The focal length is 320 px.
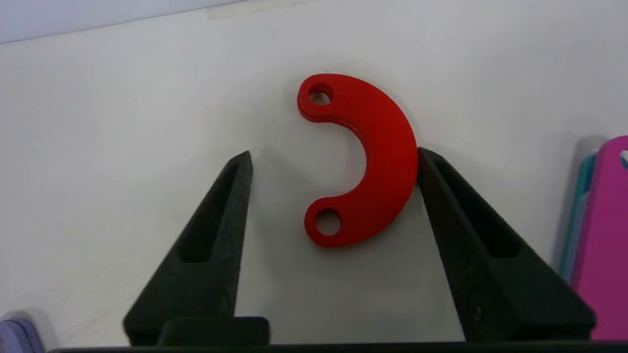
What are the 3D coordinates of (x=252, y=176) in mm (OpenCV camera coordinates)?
(-24, 1, 129)

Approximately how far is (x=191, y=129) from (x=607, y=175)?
0.160 meters

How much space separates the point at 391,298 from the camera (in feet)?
0.379

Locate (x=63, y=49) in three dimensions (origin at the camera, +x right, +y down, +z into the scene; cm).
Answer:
(-11.9, -6.0, 15.1)

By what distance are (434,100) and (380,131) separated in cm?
3.1

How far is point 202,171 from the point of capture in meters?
0.131

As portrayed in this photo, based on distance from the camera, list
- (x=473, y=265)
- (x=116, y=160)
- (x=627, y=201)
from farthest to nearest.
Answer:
(x=116, y=160), (x=627, y=201), (x=473, y=265)

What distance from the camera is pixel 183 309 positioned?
6.7 cm

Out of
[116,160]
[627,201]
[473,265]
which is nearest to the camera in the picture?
[473,265]

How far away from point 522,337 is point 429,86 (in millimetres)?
101

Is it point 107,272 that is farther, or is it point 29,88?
point 29,88

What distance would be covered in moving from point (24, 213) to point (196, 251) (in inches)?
3.88

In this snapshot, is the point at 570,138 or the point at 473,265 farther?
the point at 570,138

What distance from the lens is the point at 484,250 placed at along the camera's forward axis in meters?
0.080

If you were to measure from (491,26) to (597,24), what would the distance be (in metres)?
0.045

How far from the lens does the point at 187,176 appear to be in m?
0.131

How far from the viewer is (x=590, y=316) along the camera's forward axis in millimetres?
64

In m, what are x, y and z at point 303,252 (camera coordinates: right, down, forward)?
(-0.003, 0.030, 0.121)

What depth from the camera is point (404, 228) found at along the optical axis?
0.122m

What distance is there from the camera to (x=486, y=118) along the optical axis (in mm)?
131

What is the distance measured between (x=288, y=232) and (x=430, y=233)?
0.178 ft

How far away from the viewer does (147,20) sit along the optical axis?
0.152m

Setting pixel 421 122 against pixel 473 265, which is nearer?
pixel 473 265
